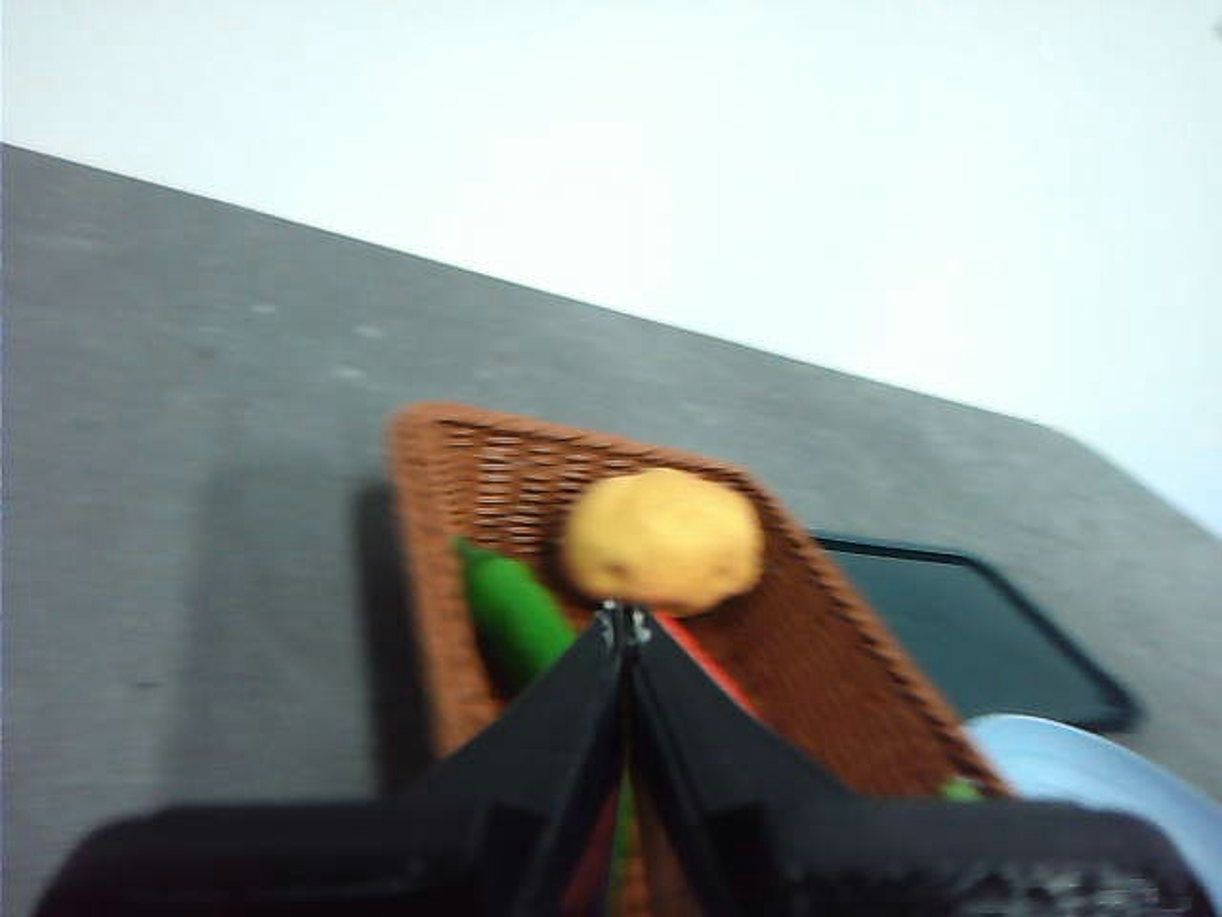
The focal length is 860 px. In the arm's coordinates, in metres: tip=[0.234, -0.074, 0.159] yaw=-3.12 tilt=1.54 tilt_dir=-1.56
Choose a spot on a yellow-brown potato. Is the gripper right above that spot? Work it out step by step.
Yellow-brown potato: pixel (663, 541)
Going straight down, the gripper lands: below the picture
Error right in the picture ≈ 0.048 m
Error up in the picture ≈ 0.211 m
Picture right, in the arm's axes = (cos(yaw), sin(yaw)) = (cos(-3.12), sin(-3.12)) = (-1.000, -0.022)
Picture up, in the arm's axes = (-sin(yaw), cos(yaw)) = (0.022, -1.000)
Move = error right * picture right + error up * picture up = 0.048 * (-1.000, -0.022) + 0.211 * (0.022, -1.000) = (-0.043, -0.212) m
New position = tip + move = (0.234, -0.074) + (-0.043, -0.212) = (0.191, -0.286) m
Length of the move = sqrt((-0.043)^2 + (-0.212)^2) = 0.216 m
Lined up (within 0.02 m)? 0.216 >= 0.02, so no
